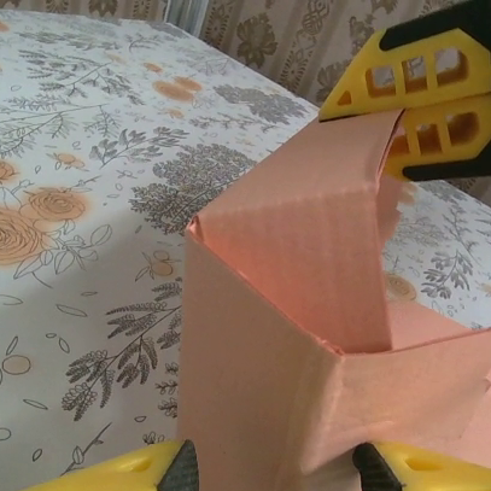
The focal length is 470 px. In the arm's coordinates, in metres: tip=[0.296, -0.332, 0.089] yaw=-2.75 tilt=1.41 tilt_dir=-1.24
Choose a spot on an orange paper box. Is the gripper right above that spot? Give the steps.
Orange paper box: pixel (305, 367)
Where the gripper would land: (282, 462)
Error right in the picture ~ -0.005 m (measured parallel to the ground, though from here the point appears right of the landing spot)
Error up in the picture ~ 0.002 m
Picture right, in the arm's axes = (cos(yaw), sin(yaw)) = (cos(-2.75), sin(-2.75)) = (-0.924, -0.382)
Picture up, in the arm's axes = (-sin(yaw), cos(yaw)) = (0.382, -0.924)
Move = error right * picture right + error up * picture up = -0.005 * (-0.924, -0.382) + 0.002 * (0.382, -0.924) = (0.005, 0.000) m
Target = tip + move = (0.296, -0.332) + (0.005, 0.000) = (0.301, -0.332) m
Length of the move = sqrt(0.005**2 + 0.000**2) = 0.005 m
Lined up (within 0.02 m)? 0.005 < 0.02, so yes
